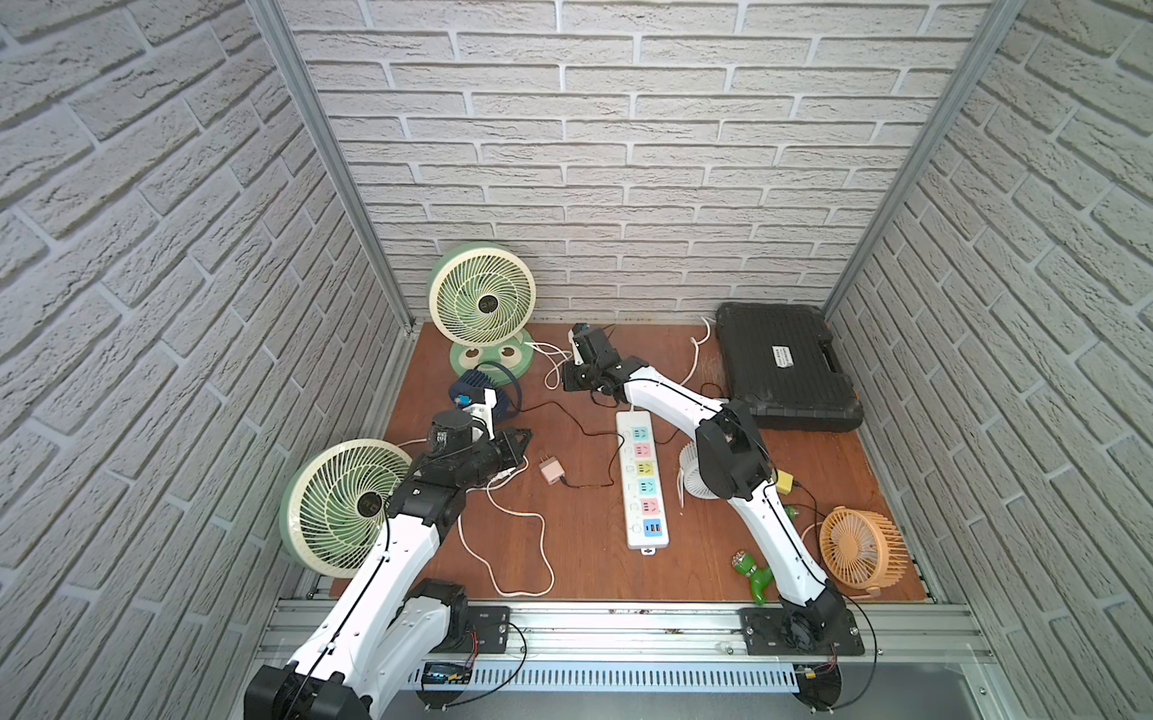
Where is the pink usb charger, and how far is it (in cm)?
(551, 468), 92.7 cm
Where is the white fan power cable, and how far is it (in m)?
(548, 376), 1.107 m
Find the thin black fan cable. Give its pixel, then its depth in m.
(539, 406), 1.014 m
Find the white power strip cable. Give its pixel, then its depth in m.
(701, 342), 1.182 m
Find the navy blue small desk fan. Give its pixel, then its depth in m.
(471, 384), 0.936 m
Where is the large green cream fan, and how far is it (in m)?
(333, 504), 0.722 m
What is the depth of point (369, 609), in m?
0.45
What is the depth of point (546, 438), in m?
1.00
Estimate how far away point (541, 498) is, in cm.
91.3
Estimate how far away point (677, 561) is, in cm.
83.2
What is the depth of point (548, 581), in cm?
80.5
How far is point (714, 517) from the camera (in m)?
0.89
